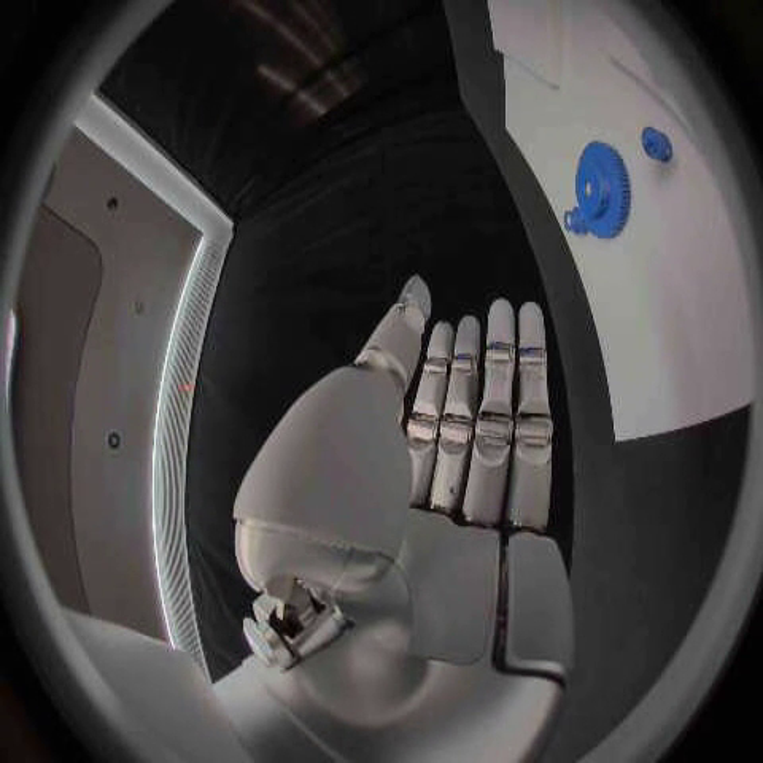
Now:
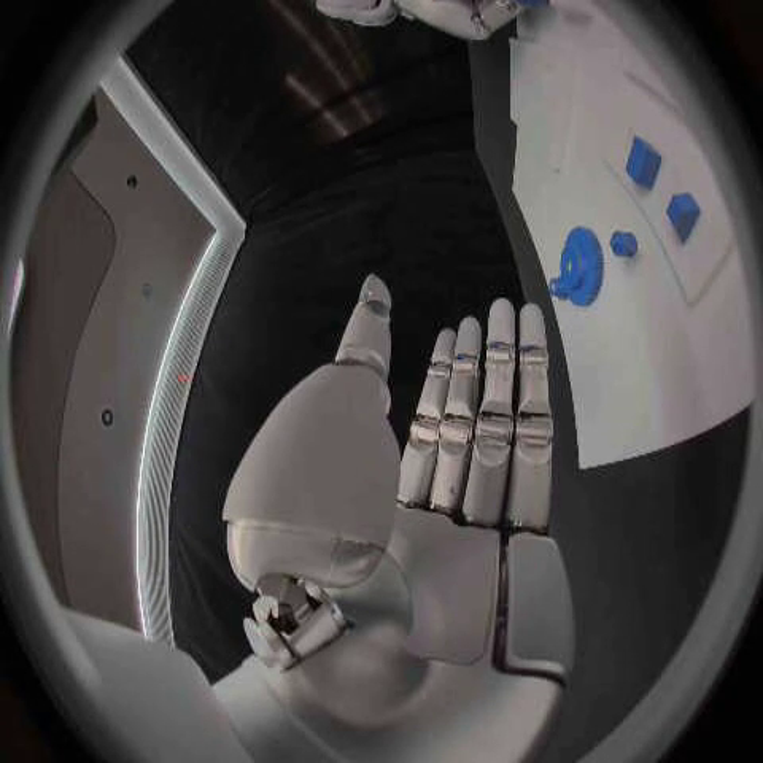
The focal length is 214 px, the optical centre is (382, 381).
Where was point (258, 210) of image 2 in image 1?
[244, 205]
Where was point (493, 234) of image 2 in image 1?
[490, 189]
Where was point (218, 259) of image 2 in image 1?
[208, 263]
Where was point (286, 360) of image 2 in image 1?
[284, 352]
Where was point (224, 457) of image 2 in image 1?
[233, 460]
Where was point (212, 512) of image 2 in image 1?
[226, 518]
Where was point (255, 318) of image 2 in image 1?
[249, 315]
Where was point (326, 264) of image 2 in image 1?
[316, 247]
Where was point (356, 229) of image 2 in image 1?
[344, 206]
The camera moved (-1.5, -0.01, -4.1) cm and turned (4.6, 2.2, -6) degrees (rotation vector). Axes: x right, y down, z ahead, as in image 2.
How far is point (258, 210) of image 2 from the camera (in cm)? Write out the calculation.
Same point in image 1: (244, 205)
Lens distortion: too large to triangulate
Depth ≈ 134.3 cm
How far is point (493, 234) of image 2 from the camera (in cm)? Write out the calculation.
Same point in image 1: (490, 189)
Lens distortion: too large to triangulate
Depth ≈ 64.6 cm
